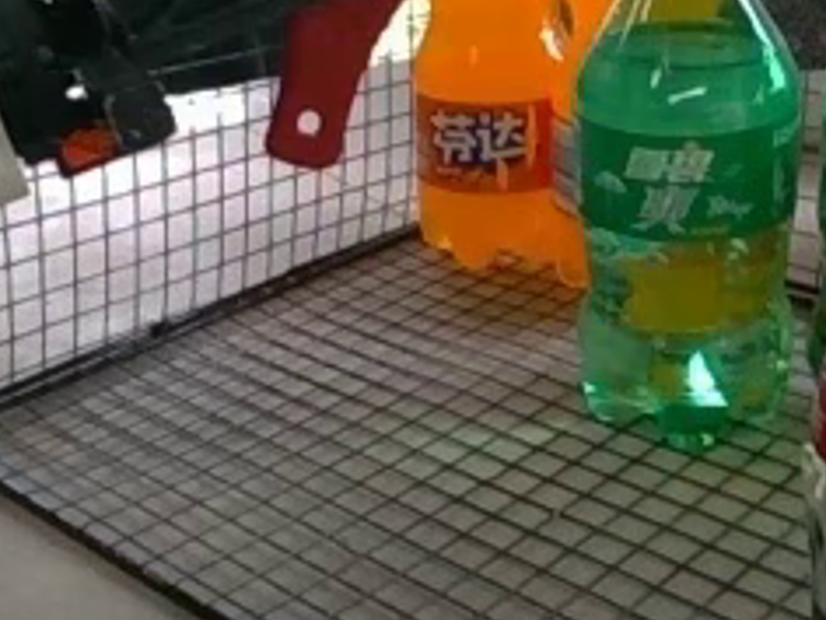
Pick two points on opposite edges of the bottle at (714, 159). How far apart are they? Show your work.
Actual span ≈ 5.7 cm
Edges: (582, 159), (796, 159)
Apparent span = 796 - 582 = 214 px
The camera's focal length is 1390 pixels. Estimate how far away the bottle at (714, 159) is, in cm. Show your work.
Distance from the camera = focal length × actual span / apparent span = 1390 × 5.7 / 214 = 37.0 cm
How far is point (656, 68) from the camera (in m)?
0.364
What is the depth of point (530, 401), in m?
0.431
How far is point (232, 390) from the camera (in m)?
0.448
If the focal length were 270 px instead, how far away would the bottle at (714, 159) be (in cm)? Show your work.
Distance from the camera = focal length × actual span / apparent span = 270 × 5.7 / 214 = 7.2 cm
